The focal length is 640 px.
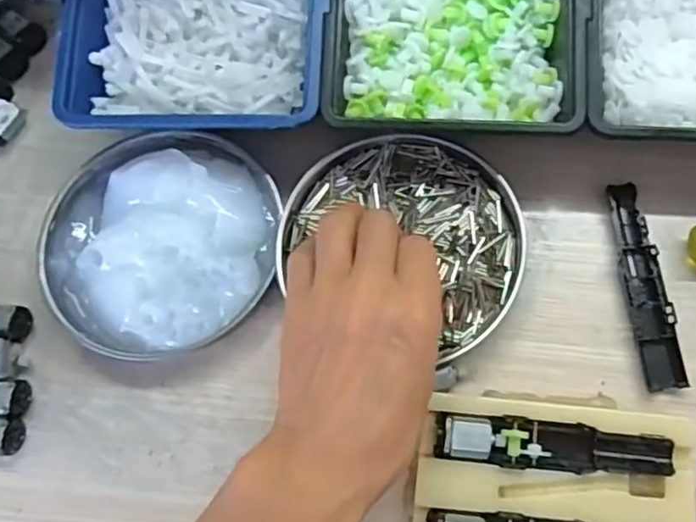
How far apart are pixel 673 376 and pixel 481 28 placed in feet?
0.750

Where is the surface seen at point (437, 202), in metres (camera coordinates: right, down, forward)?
(0.055, -0.035, 0.369)

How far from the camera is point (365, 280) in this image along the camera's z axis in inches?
11.63

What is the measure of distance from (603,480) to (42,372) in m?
0.310

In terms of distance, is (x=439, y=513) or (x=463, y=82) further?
(x=463, y=82)

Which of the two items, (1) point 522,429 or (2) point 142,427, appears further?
(2) point 142,427

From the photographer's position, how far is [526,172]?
0.363 meters

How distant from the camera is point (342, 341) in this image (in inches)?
11.17

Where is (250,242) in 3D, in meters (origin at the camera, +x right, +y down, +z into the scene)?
(-0.053, -0.011, 0.379)

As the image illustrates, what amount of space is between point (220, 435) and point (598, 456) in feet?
0.652

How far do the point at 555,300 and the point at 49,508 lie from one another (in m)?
0.294

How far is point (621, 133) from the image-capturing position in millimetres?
324

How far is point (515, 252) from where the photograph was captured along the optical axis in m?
0.351

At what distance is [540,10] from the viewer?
361mm

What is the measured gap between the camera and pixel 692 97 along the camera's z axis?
12.92 inches

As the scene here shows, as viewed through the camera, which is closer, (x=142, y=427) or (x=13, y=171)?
(x=142, y=427)

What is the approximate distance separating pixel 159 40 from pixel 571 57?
24.2 centimetres

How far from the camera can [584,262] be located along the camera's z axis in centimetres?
35.9

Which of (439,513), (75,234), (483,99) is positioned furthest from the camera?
(75,234)

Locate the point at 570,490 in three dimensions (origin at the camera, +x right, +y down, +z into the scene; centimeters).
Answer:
(11.3, 11.4, 31.2)

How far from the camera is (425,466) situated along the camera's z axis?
32.4 centimetres

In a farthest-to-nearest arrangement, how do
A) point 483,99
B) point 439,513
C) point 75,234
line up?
point 75,234 → point 483,99 → point 439,513

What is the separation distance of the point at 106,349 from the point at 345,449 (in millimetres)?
161
